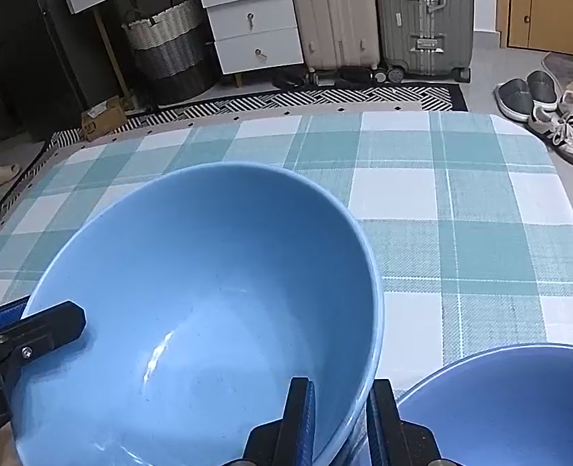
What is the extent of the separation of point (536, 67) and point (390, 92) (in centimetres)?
85.9

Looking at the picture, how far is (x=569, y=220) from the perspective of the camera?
33.1 centimetres

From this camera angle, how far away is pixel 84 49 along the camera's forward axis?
1914mm

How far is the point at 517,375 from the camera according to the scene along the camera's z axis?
6.84 inches

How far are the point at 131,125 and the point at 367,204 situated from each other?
185.4cm

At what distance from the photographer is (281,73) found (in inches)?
72.49

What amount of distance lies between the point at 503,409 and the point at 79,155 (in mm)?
735

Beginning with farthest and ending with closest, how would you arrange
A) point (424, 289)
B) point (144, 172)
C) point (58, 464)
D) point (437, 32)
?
point (437, 32), point (144, 172), point (424, 289), point (58, 464)

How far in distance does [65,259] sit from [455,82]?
1813 mm

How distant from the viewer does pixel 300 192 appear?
7.03 inches

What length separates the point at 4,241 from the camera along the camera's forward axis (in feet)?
1.823

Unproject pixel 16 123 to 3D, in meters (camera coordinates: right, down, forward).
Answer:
(-1.829, -0.790, 2.288)

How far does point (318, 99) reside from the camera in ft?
5.551

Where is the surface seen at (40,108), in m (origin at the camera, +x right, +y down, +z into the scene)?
(-1.480, -0.783, 2.075)

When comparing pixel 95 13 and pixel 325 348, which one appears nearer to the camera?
pixel 325 348

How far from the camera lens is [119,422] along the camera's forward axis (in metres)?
0.176

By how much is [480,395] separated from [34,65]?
2495mm

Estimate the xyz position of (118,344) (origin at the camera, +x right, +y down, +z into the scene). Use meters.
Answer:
(-0.090, 0.055, 0.199)

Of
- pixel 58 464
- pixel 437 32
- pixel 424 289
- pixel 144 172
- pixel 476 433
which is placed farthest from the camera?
pixel 437 32

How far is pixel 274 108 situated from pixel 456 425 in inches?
65.52

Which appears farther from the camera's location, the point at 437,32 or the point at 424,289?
the point at 437,32

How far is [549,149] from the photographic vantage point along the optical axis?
1.194 metres
